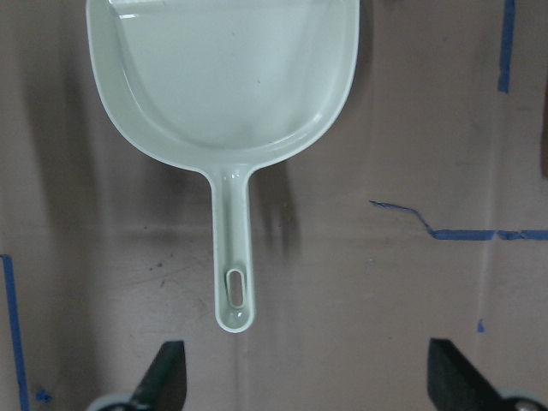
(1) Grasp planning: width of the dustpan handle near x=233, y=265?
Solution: 3.0cm
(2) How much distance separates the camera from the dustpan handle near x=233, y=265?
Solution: 32.1cm
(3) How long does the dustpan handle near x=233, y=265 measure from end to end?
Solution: 12.9cm
